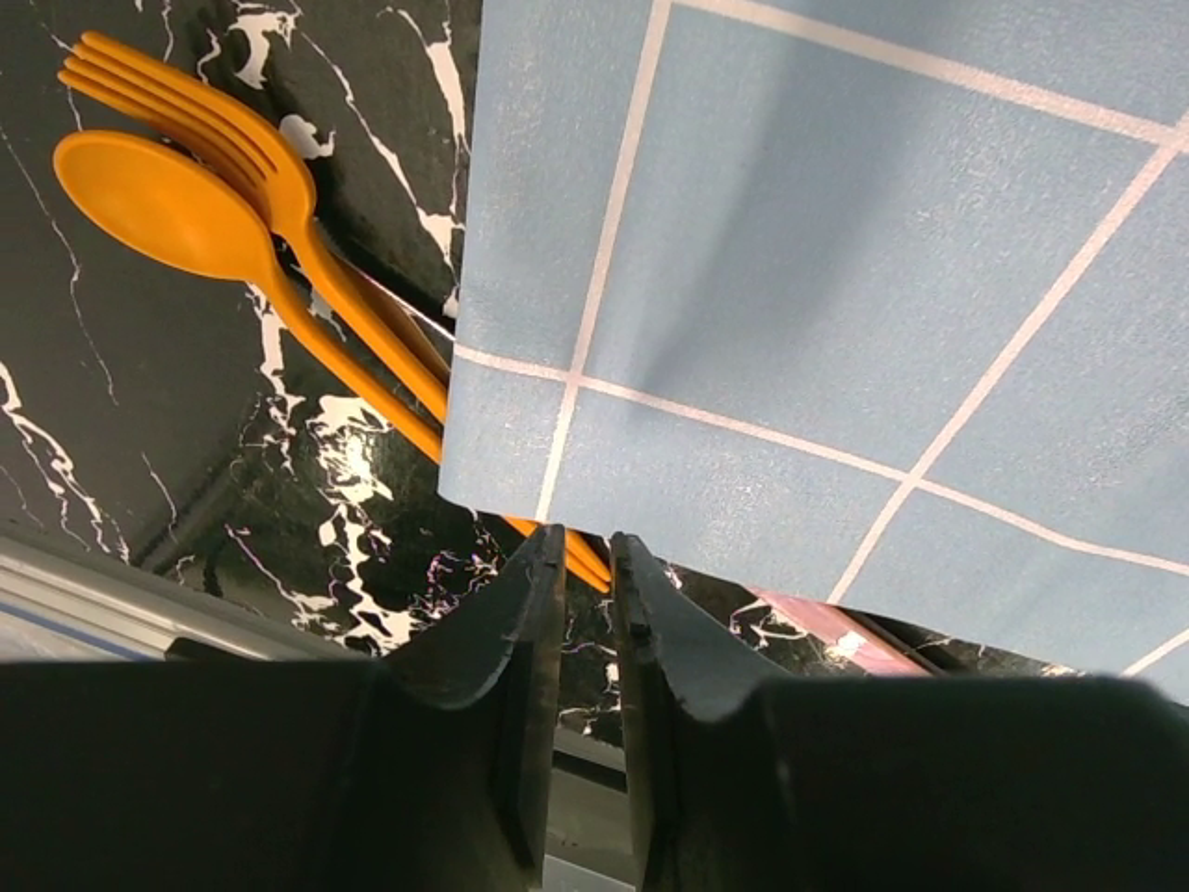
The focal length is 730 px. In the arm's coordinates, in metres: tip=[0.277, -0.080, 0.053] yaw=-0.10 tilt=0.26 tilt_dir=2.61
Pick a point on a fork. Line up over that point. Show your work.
Fork: pixel (242, 147)
Spot straight below the gripper: (629, 422)
Gap right in the image: about -0.085 m
Gap up in the image: about 0.058 m
Image right, in the arm's axes = (cos(yaw), sin(yaw)) = (cos(-0.10), sin(-0.10)) = (0.995, -0.100)
Image up, in the arm's axes = (-sin(yaw), cos(yaw)) = (0.100, 0.995)
Move = gap right * image right + gap up * image up = -0.085 * (0.995, -0.100) + 0.058 * (0.100, 0.995) = (-0.079, 0.066) m
Target = tip + move = (0.277, -0.080) + (-0.079, 0.066) = (0.198, -0.014) m
Length of the move = sqrt((-0.079)^2 + 0.066^2) = 0.103 m
Lined up already (within 0.02 m)? 0.103 >= 0.02, so no
